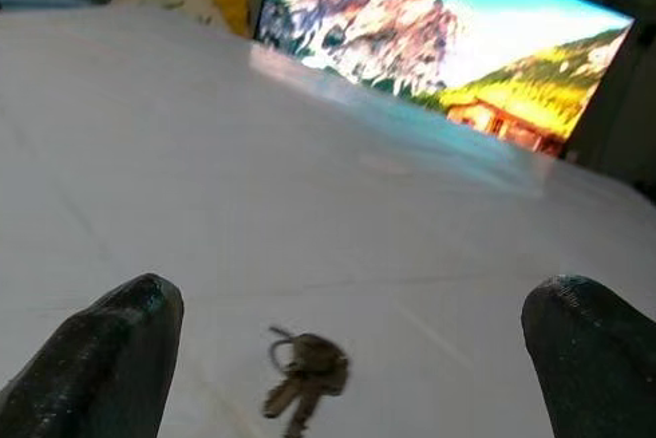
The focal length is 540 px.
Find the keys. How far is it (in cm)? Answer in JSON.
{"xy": [304, 374], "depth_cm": 19.5}
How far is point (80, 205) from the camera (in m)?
0.25
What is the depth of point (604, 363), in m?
0.08
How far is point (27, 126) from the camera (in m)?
0.30
